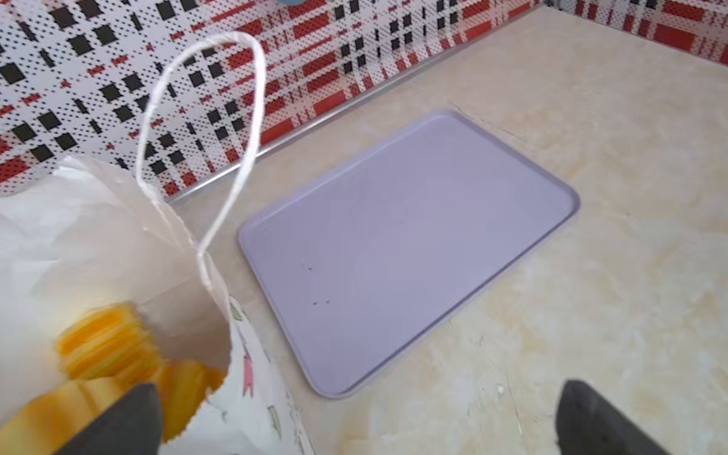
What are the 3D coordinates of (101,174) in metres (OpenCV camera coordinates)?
(-0.171, -0.034, 0.261)

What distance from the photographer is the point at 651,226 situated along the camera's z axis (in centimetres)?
48.0

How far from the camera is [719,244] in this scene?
1.492 feet

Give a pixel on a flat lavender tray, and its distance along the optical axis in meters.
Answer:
(403, 240), 0.514 meters

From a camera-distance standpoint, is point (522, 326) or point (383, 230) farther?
point (383, 230)

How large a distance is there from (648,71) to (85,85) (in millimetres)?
832

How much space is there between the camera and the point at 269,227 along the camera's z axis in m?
0.56

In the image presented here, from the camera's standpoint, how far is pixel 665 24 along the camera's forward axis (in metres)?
0.73

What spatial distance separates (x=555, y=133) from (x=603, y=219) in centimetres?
15.3

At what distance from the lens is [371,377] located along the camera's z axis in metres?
0.42

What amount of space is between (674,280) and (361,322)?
326 mm

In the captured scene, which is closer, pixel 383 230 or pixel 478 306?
pixel 478 306

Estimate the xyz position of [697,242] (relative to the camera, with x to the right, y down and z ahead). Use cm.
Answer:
(36.4, 1.2, 46.0)

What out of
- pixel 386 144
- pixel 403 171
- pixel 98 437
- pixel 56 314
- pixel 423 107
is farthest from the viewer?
pixel 423 107

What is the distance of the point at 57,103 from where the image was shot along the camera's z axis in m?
0.50

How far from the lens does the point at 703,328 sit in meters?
0.41

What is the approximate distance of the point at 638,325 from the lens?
1.372 ft

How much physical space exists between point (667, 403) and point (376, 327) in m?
0.26
